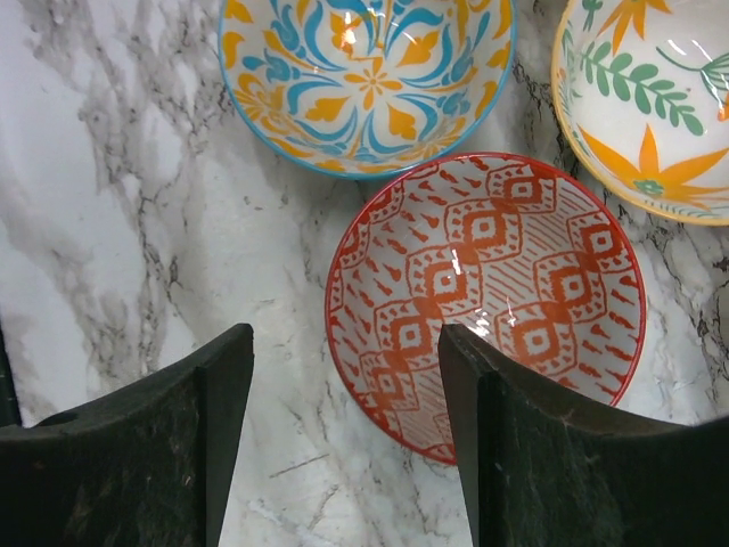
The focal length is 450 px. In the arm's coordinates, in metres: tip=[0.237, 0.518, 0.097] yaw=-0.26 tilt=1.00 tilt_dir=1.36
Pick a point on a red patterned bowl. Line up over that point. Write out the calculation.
Red patterned bowl: pixel (494, 244)
Going straight down, the gripper lands at: (353, 330)
Error right in the picture: about 0.063 m
Error up in the picture: about 0.039 m
Picture right, in the arm's axes = (cos(yaw), sin(yaw)) = (cos(-0.26), sin(-0.26)) = (0.966, -0.257)
Picture up, in the arm's axes = (-sin(yaw), cos(yaw)) = (0.257, 0.966)
Move = error right * picture right + error up * picture up = 0.063 * (0.966, -0.257) + 0.039 * (0.257, 0.966) = (0.071, 0.021) m
Goal = tip + move = (0.237, 0.518) + (0.071, 0.021) = (0.308, 0.539) m
Distance to move = sqrt(0.071^2 + 0.021^2) = 0.074 m
Lined up already (within 0.02 m)? 0.074 >= 0.02, so no
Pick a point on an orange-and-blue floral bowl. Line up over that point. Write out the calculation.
Orange-and-blue floral bowl: pixel (358, 88)
Going straight down, the gripper lands at: (353, 330)
Error right in the picture: about -0.001 m
Error up in the picture: about 0.120 m
Picture right, in the arm's axes = (cos(yaw), sin(yaw)) = (cos(-0.26), sin(-0.26)) = (0.966, -0.257)
Picture up, in the arm's axes = (-sin(yaw), cos(yaw)) = (0.257, 0.966)
Move = error right * picture right + error up * picture up = -0.001 * (0.966, -0.257) + 0.120 * (0.257, 0.966) = (0.030, 0.116) m
Goal = tip + move = (0.237, 0.518) + (0.030, 0.116) = (0.267, 0.634) m
Distance to move = sqrt(0.030^2 + 0.116^2) = 0.120 m
Lined up already (within 0.02 m)? 0.120 >= 0.02, so no
